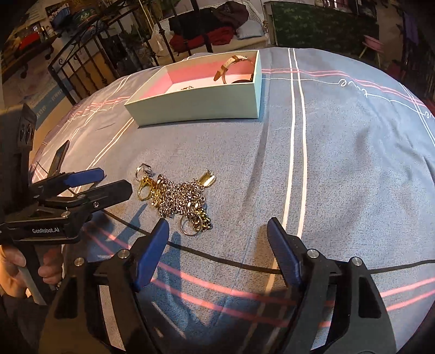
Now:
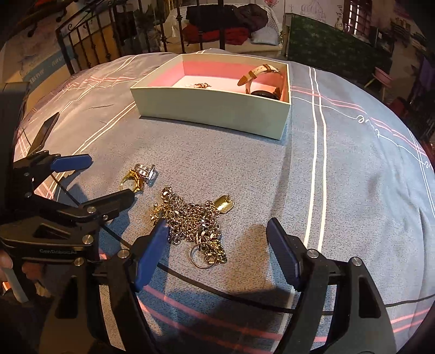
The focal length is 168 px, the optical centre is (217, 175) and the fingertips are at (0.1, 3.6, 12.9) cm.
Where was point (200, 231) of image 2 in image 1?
[188, 203]
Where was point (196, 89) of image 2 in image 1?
[178, 92]
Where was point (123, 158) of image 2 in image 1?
[127, 163]
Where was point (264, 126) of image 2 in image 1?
[241, 108]
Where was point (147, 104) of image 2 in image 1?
[141, 115]
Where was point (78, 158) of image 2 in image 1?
[91, 172]
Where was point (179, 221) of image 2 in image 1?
[171, 198]
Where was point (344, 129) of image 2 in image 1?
[324, 95]
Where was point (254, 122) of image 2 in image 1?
[232, 108]
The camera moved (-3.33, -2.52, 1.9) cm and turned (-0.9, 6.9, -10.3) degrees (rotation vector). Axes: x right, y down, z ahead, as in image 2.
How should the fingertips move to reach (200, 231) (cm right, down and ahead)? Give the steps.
In image 1: (188, 203)
Lens distortion: small
With the camera's turn undone = (188, 203) rotated by (0.9, -6.9, 10.3) degrees = (162, 193)
Shift in x = 162 - 200 = -38 px
Pixels from centre = 162 - 217 = -55 px
Depth = (focal length × move right - pixels from centre × move ahead) / shift = (168 × (-3.33) - (-55) × 1.9) / (-38) = (-559.44 - (-104.5)) / (-38) = -454.94 / (-38) = 12.0 cm
Right of the camera ≈ -1.2 cm
Down from the camera ≈ 4.2 cm
Offset = (right, down, depth) - fingertips = (-1.2, 4.2, 12.0) - (0.1, 3.6, 12.9) = (-1.3, 0.6, -0.9) cm
Would closing now pinch that exact spot? yes
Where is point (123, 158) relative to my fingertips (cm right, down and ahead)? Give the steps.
In image 1: (127, 163)
Lens distortion: noticeable, but triangulation still works here
With the camera's turn undone = (127, 163) rotated by (0.9, -6.9, 10.3) degrees = (103, 140)
Shift in x = 103 - 123 = -20 px
Pixels from centre = 103 - 217 = -114 px
Depth = (focal length × move right - pixels from centre × move ahead) / shift = (168 × (-3.33) - (-114) × 1.9) / (-20) = (-559.44 - (-216.6)) / (-20) = -342.84 / (-20) = 17.1 cm
Right of the camera ≈ -10.8 cm
Down from the camera ≈ -2.0 cm
Offset = (right, down, depth) - fingertips = (-10.8, -2.0, 17.1) - (0.1, 3.6, 12.9) = (-10.9, -5.6, 4.2) cm
Would closing now pinch that exact spot? no
